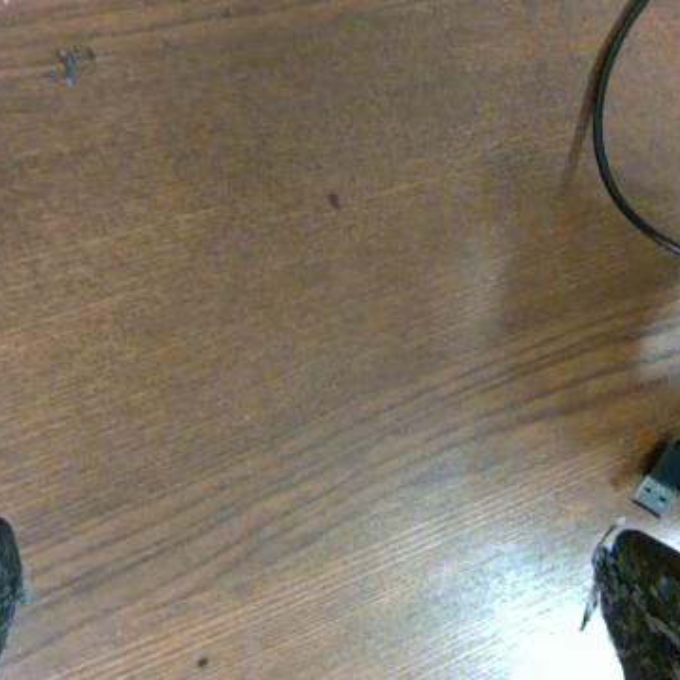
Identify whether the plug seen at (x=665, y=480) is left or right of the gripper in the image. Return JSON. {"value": "right"}
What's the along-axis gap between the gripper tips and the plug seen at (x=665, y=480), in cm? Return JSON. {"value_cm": 12.2}
